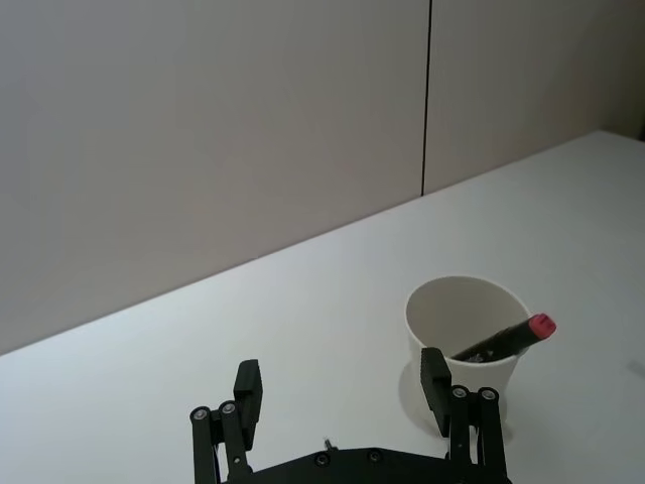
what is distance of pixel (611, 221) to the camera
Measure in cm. 54.5 centimeters.
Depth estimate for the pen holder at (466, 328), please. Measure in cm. 32.7 centimeters.
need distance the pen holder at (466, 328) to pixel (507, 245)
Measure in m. 0.238 meters.
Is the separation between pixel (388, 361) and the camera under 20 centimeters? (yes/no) No.
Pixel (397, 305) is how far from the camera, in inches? 17.8 inches.
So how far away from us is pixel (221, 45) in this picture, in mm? 400 millimeters.
